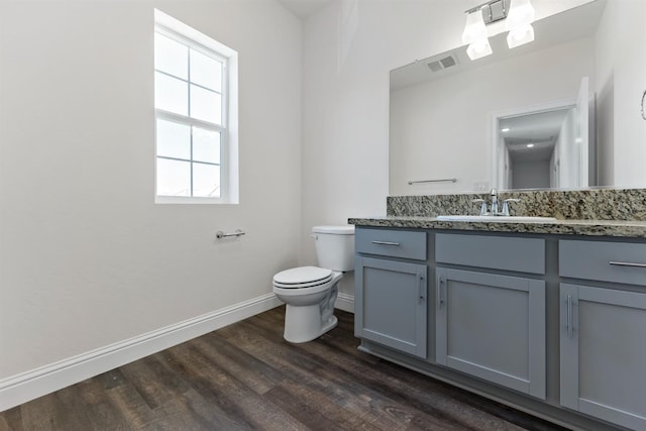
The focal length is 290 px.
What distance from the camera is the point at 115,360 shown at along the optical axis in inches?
64.6

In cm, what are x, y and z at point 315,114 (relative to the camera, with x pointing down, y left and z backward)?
(-97, 7, -274)

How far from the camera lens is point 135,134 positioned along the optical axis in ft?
5.67

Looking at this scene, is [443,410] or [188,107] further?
[188,107]

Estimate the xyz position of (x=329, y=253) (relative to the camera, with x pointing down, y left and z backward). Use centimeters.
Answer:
(30, -5, -225)

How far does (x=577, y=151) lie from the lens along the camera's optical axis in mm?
1578

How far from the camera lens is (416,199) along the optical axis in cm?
209

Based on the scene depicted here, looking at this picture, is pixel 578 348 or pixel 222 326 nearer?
pixel 578 348

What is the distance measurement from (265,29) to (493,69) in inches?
73.3

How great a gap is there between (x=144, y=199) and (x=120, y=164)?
24cm

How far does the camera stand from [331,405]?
1322 millimetres

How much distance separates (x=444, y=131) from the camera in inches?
77.9

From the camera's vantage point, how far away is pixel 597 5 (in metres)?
1.51

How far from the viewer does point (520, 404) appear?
128cm

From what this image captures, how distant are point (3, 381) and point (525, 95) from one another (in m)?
3.08

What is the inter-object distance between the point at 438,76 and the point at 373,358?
193 centimetres

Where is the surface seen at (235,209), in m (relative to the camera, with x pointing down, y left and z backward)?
(-0.05, 0.70, -2.29)

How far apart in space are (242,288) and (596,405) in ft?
6.94

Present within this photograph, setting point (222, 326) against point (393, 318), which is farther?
point (222, 326)

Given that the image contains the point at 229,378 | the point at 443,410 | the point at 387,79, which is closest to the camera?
the point at 443,410

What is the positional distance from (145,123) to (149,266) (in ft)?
2.94

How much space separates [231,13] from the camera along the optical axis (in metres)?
2.23

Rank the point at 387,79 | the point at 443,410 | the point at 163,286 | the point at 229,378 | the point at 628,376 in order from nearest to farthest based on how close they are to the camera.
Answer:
the point at 628,376
the point at 443,410
the point at 229,378
the point at 163,286
the point at 387,79
